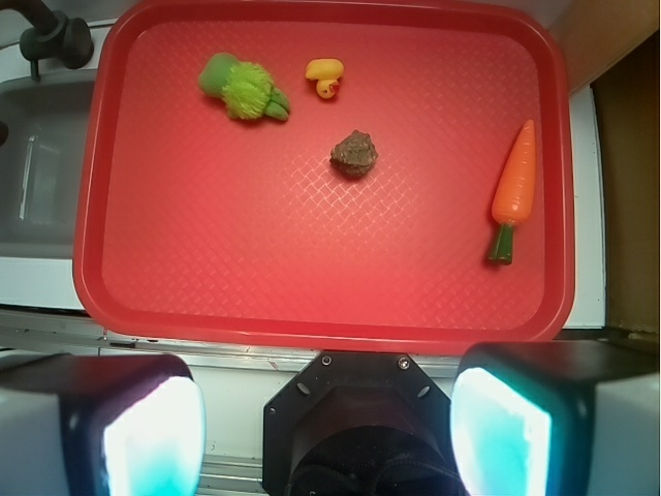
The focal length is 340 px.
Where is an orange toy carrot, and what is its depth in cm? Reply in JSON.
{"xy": [513, 188], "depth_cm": 26.1}
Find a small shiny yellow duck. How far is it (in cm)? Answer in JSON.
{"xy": [325, 78], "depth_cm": 27.9}
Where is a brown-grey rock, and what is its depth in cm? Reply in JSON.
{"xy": [353, 154], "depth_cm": 26.8}
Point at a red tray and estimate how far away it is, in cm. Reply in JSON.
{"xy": [311, 269], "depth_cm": 28.3}
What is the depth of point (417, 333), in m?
0.270
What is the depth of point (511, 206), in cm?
25.9
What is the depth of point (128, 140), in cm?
29.5
